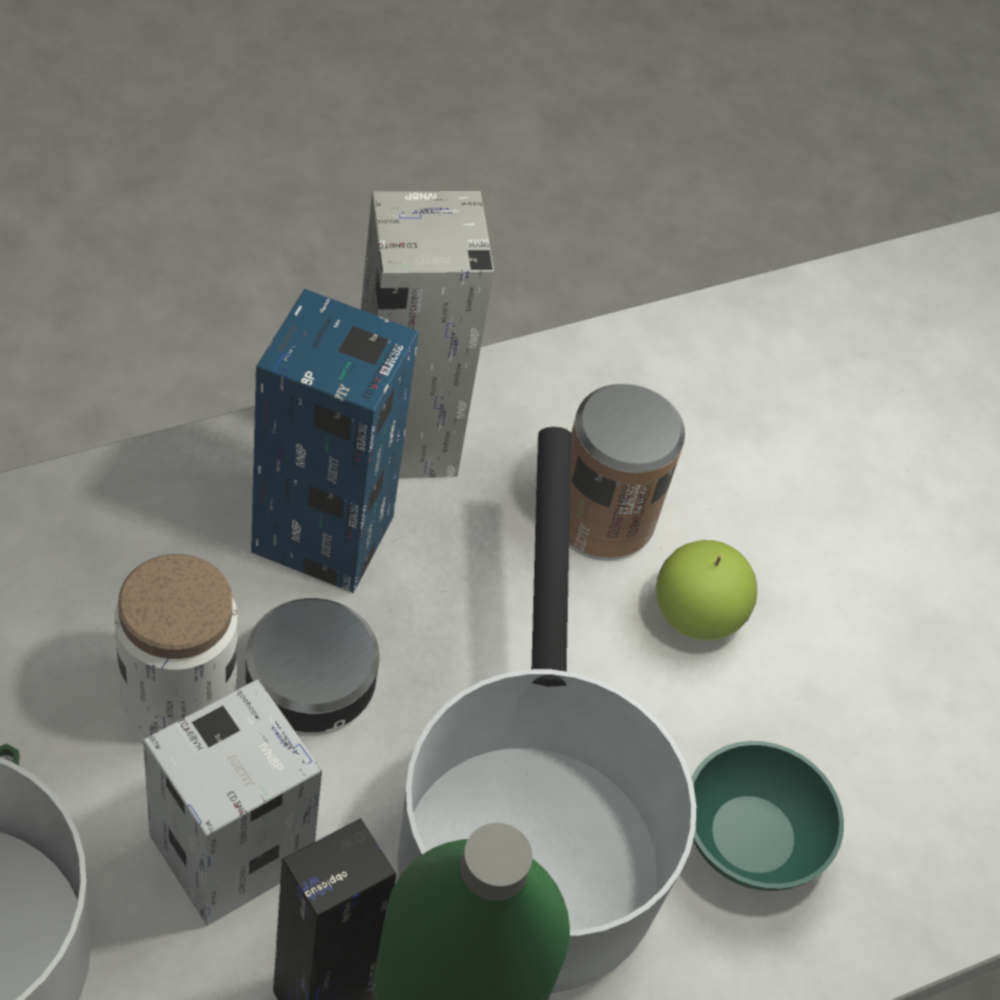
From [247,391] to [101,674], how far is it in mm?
994

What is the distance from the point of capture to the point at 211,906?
1.079m

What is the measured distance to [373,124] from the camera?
2.435 metres

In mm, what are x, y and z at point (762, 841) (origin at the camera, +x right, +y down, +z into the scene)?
(167, 217, 1173)

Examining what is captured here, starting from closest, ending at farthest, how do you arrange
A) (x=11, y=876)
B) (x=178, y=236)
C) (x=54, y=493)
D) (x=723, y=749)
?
(x=11, y=876) < (x=723, y=749) < (x=54, y=493) < (x=178, y=236)

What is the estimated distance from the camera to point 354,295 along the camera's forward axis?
225.8cm

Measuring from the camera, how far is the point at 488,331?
7.385 feet

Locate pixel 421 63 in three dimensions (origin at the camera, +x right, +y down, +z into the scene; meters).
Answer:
(-0.107, -0.594, 2.515)

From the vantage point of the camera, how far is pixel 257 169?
7.746 feet

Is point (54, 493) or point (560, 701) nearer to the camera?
point (560, 701)

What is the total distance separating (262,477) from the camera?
3.874 ft

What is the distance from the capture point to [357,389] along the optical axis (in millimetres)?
1093

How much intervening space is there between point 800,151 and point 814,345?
1.145 metres

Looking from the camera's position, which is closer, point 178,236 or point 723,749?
point 723,749

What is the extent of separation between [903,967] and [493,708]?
0.299m

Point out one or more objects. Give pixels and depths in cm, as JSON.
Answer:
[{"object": "pot", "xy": [560, 767], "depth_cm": 118.6}]

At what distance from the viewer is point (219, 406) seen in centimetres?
213.4

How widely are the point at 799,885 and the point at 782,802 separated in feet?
0.236
